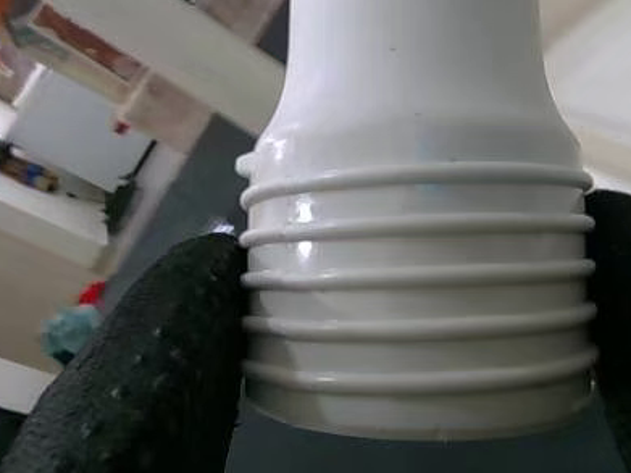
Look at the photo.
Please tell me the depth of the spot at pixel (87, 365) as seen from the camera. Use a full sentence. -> The range from the camera to the spot at pixel (87, 365) is 0.069 m.
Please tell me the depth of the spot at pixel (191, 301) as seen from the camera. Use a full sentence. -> The range from the camera to the spot at pixel (191, 301) is 0.080 m.
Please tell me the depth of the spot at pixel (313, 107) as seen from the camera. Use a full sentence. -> The range from the camera to the spot at pixel (313, 107) is 0.085 m.
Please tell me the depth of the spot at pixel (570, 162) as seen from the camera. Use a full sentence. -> The range from the camera to the spot at pixel (570, 162) is 0.082 m.
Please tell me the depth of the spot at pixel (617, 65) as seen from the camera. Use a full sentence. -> The range from the camera to the spot at pixel (617, 65) is 0.250 m.
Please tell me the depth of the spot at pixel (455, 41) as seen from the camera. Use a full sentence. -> The range from the camera to the spot at pixel (455, 41) is 0.082 m.
